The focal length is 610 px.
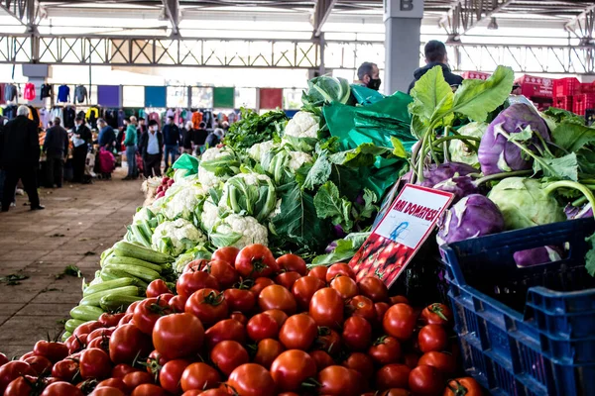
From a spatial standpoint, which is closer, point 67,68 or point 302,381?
point 302,381

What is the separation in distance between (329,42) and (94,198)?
36.5 feet

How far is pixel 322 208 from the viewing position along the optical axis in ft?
8.97

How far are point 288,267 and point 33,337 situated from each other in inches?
114

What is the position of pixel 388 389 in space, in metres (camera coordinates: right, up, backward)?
(0.23, -0.48, -1.51)

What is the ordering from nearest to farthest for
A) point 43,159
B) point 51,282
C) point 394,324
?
1. point 394,324
2. point 51,282
3. point 43,159

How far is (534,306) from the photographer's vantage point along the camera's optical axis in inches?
45.9

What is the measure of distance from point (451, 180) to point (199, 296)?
87 centimetres

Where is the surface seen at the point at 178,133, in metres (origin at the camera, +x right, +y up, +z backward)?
(-3.52, 1.93, -18.11)

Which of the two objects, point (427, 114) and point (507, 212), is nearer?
point (507, 212)

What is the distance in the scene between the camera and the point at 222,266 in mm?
1814

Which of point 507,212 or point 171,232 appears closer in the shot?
point 507,212

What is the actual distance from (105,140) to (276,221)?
1557cm

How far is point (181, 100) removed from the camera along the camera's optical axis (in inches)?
889

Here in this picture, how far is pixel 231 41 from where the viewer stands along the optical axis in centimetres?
2036

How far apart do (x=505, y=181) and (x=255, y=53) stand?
66.8ft

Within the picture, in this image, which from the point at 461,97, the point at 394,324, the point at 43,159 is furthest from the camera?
the point at 43,159

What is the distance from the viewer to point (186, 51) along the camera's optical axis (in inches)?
879

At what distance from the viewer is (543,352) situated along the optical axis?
45.9 inches

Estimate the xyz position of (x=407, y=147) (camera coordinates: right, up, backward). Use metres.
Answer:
(0.53, 0.25, -2.97)

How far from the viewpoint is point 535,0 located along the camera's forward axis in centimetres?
2003

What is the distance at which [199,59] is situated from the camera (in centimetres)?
2164

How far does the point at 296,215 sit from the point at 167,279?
0.73 metres
